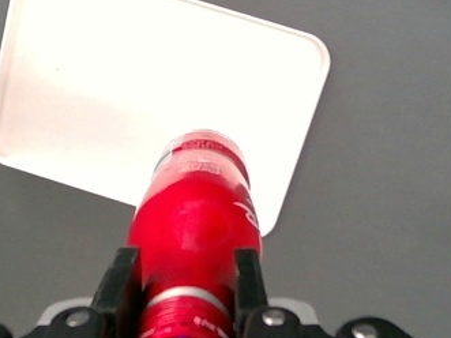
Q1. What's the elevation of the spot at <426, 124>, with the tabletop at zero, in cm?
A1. ~0.0 cm

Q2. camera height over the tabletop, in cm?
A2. ~61.2 cm

